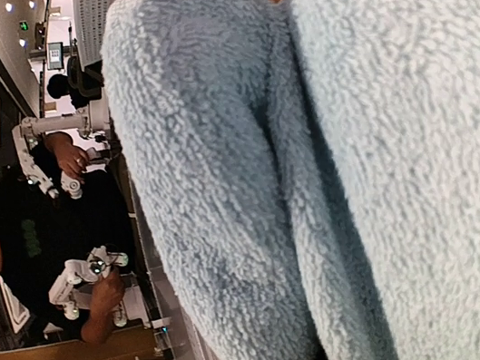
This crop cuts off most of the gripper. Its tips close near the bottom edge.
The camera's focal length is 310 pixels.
**Question:** What planar nudge makes the fingers point straight at the light blue towel @ <429, 68>, in m?
**Answer:** Adjust 0.023 m right and 0.087 m up.

**Question:** What's the distance to the light blue towel @ <429, 68> from the camera position, in m?
**Answer:** The camera is 0.042 m from the light blue towel @ <429, 68>.

